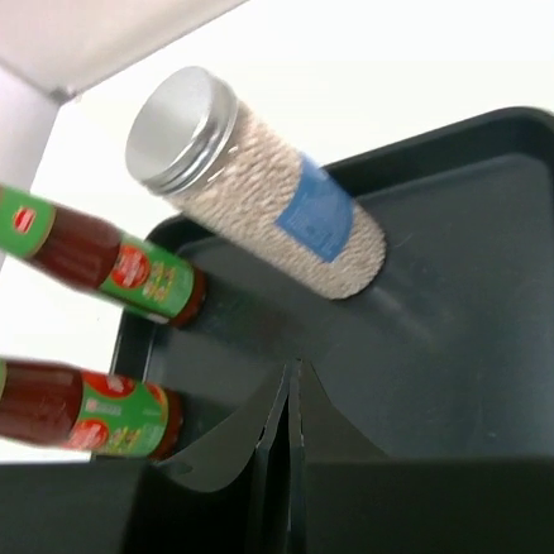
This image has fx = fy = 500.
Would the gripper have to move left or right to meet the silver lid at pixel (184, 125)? left
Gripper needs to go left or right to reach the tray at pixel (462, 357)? right
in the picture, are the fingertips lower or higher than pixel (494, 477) higher
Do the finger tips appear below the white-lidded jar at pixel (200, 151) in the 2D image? yes
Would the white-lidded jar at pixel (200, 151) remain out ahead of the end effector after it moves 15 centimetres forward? no
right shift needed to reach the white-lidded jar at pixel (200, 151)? no
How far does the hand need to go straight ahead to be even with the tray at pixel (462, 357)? 0.065 metres
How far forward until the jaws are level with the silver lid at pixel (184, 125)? 0.108 metres
